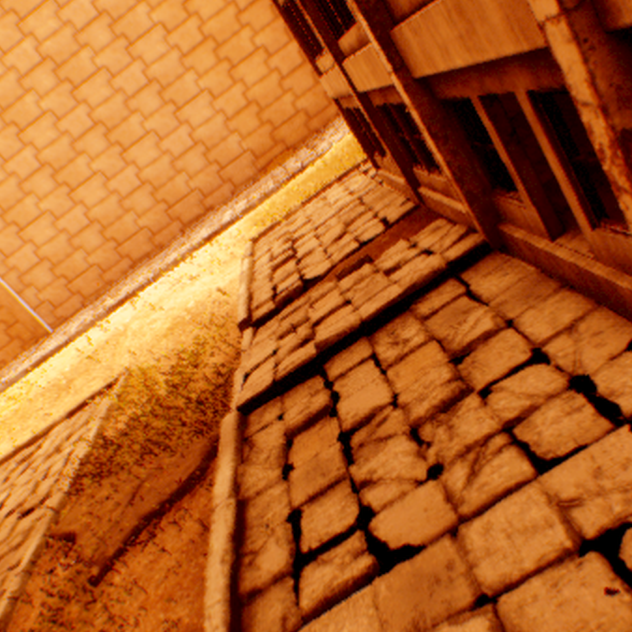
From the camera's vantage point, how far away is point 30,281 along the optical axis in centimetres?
3882

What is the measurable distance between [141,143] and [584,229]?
3458 cm

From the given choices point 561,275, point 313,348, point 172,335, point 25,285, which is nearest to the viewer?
point 561,275

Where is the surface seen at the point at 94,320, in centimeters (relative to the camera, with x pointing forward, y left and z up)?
(2953, 1059, -37)

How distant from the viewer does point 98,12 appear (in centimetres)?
3485

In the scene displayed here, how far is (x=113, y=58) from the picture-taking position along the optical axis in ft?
117

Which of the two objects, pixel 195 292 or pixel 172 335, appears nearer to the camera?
pixel 172 335

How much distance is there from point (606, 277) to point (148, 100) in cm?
3479

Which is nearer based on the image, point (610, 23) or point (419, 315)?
point (610, 23)

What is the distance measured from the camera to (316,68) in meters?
17.7

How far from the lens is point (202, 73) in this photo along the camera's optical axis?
36155 mm

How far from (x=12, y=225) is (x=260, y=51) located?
18.1 metres

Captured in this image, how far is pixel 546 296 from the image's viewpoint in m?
7.20

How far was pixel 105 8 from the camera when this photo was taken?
34.8 m

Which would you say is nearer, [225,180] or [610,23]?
[610,23]

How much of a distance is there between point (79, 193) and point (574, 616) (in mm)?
38440

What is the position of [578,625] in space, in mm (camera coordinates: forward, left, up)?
(3625, -1705, -2008)

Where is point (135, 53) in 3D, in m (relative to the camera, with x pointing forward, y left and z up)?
(35.57, 9.98, 14.50)

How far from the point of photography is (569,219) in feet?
25.3

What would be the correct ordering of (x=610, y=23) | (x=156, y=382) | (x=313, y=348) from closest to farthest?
1. (x=610, y=23)
2. (x=313, y=348)
3. (x=156, y=382)

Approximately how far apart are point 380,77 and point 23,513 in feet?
42.8

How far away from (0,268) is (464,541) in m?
39.7

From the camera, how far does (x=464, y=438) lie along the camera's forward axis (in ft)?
19.3
